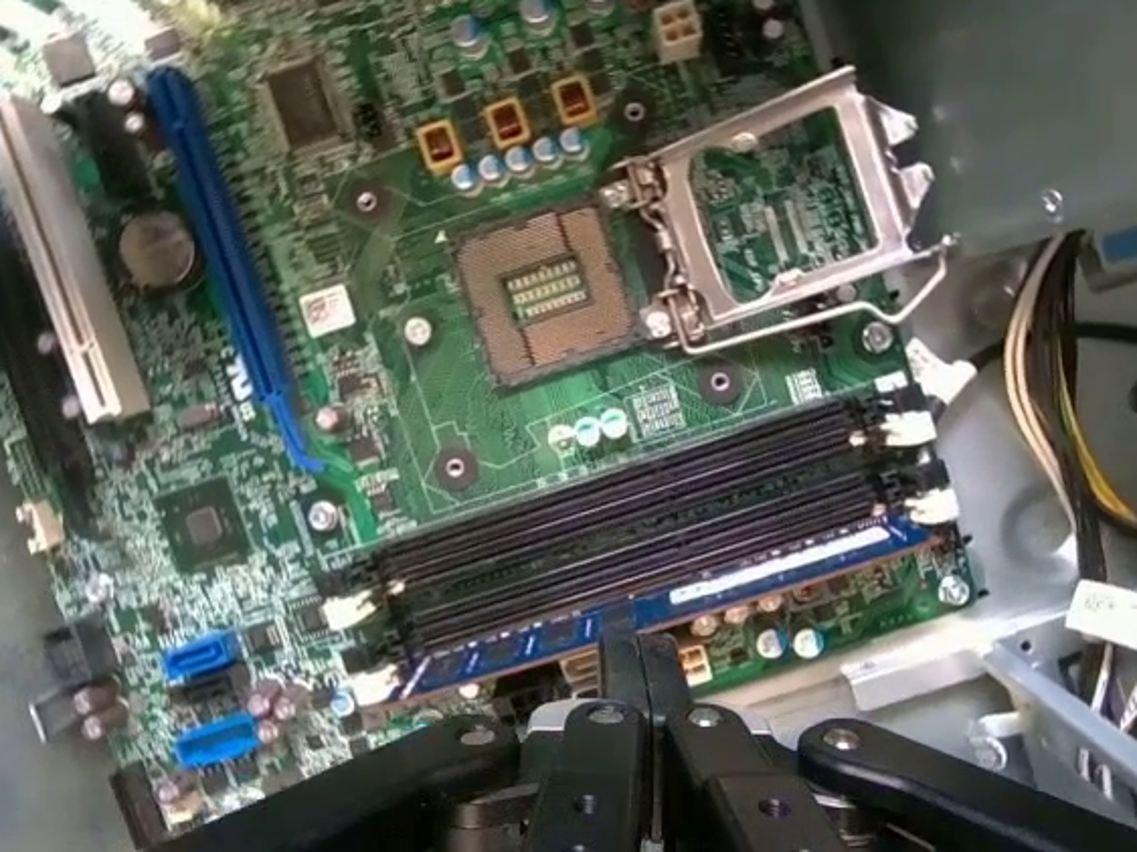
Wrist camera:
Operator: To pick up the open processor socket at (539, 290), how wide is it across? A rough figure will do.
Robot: Approximately 41 millimetres
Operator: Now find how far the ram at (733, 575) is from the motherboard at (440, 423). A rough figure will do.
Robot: Approximately 87 millimetres
